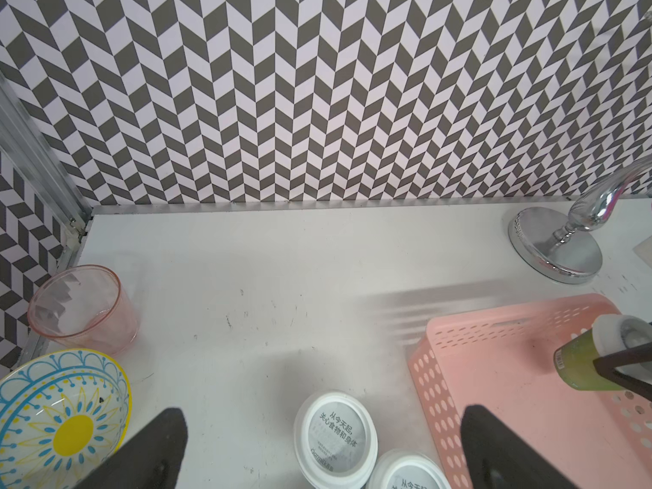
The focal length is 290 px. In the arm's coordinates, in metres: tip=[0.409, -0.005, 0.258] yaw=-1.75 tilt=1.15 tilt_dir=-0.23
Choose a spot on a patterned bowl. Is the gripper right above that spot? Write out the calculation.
Patterned bowl: pixel (46, 425)
Going straight down, the gripper lands at: (275, 466)
Gap right in the picture ~ -0.215 m
Gap up in the picture ~ 0.027 m
Picture right, in the arm's axes = (cos(yaw), sin(yaw)) = (cos(-1.75), sin(-1.75)) = (-0.178, -0.984)
Picture up, in the arm's axes = (-sin(yaw), cos(yaw)) = (0.984, -0.178)
Move = gap right * picture right + gap up * picture up = -0.215 * (-0.178, -0.984) + 0.027 * (0.984, -0.178) = (0.065, 0.207) m
Goal = tip + move = (0.409, -0.005) + (0.065, 0.207) = (0.474, 0.202) m
Distance to move = sqrt(0.065**2 + 0.207**2) = 0.217 m
Lined up (within 0.02 m)? 0.217 >= 0.02, so no
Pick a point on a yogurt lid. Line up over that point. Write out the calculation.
Yogurt lid: pixel (405, 470)
Going straight down, the gripper lands at: (275, 466)
Gap right in the picture ~ 0.103 m
Gap up in the picture ~ -0.006 m
Picture right, in the arm's axes = (cos(yaw), sin(yaw)) = (cos(-1.75), sin(-1.75)) = (-0.178, -0.984)
Picture up, in the arm's axes = (-sin(yaw), cos(yaw)) = (0.984, -0.178)
Move = gap right * picture right + gap up * picture up = 0.103 * (-0.178, -0.984) + (-0.006) * (0.984, -0.178) = (-0.024, -0.100) m
Goal = tip + move = (0.409, -0.005) + (-0.024, -0.100) = (0.385, -0.105) m
Distance to move = sqrt((-0.024)**2 + (-0.100)**2) = 0.103 m
Lined up to begin with (within 0.02 m)? 0.103 >= 0.02, so no
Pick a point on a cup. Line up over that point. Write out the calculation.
Cup: pixel (63, 315)
Going straight down, the gripper lands at: (275, 466)
Gap right in the picture ~ -0.234 m
Gap up in the picture ~ 0.119 m
Picture right, in the arm's axes = (cos(yaw), sin(yaw)) = (cos(-1.75), sin(-1.75)) = (-0.178, -0.984)
Picture up, in the arm's axes = (-sin(yaw), cos(yaw)) = (0.984, -0.178)
Move = gap right * picture right + gap up * picture up = -0.234 * (-0.178, -0.984) + 0.119 * (0.984, -0.178) = (0.159, 0.209) m
Goal = tip + move = (0.409, -0.005) + (0.159, 0.209) = (0.568, 0.204) m
Distance to move = sqrt(0.159**2 + 0.209**2) = 0.263 m
Lined up to begin with (within 0.02 m)? 0.263 >= 0.02, so no
